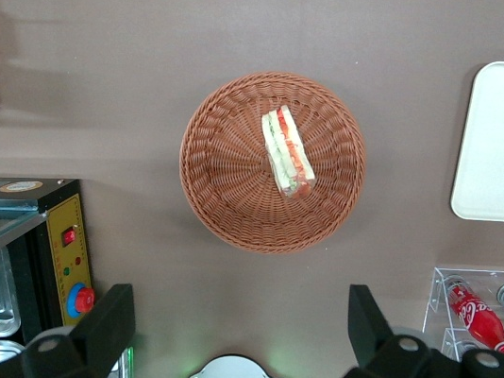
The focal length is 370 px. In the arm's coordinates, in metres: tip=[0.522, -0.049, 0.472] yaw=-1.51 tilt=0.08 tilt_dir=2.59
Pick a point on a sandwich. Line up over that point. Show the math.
Sandwich: pixel (288, 151)
Where the gripper would land: (273, 148)
Error right in the image ~ 0.022 m
Error up in the image ~ -0.002 m
Image right, in the arm's axes = (cos(yaw), sin(yaw)) = (cos(-1.51), sin(-1.51)) = (0.061, -0.998)
Image up, in the arm's axes = (-sin(yaw), cos(yaw)) = (0.998, 0.061)
Move = error right * image right + error up * image up = 0.022 * (0.061, -0.998) + (-0.002) * (0.998, 0.061) = (-0.001, -0.022) m
Goal = tip + move = (0.522, -0.049) + (-0.001, -0.022) = (0.521, -0.071) m
Distance to move = sqrt((-0.001)**2 + (-0.022)**2) = 0.022 m
Already lined up (within 0.02 m)? 0.022 >= 0.02, so no
